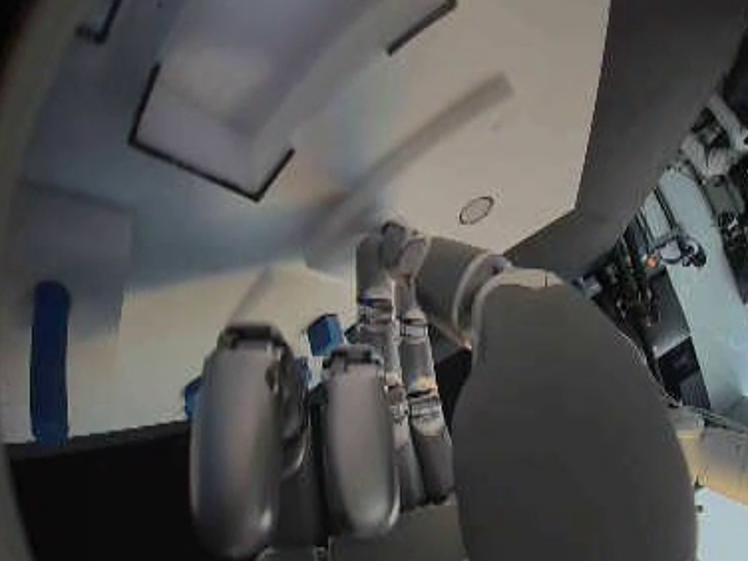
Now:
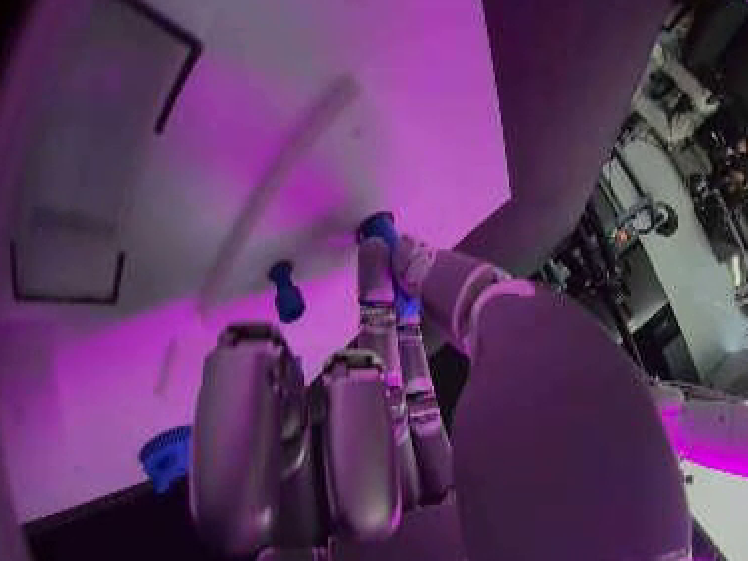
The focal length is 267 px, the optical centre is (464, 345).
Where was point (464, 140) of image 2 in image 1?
[558, 151]
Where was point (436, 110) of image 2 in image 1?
[548, 121]
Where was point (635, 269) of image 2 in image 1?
[661, 298]
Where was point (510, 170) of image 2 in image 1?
[580, 183]
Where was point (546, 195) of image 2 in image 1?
[599, 212]
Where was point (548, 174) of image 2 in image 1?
[606, 192]
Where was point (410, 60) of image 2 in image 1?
[545, 77]
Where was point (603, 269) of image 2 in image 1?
[635, 291]
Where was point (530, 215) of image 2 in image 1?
[582, 228]
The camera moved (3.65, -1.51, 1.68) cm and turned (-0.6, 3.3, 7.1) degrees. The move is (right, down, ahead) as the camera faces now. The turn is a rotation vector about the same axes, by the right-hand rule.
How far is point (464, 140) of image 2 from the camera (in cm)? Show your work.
In image 1: (558, 151)
Lens distortion: too large to triangulate
Estimated depth: about 12.4 cm
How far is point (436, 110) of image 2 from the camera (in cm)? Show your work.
In image 1: (548, 121)
Lens distortion: too large to triangulate
Estimated depth: about 9.8 cm
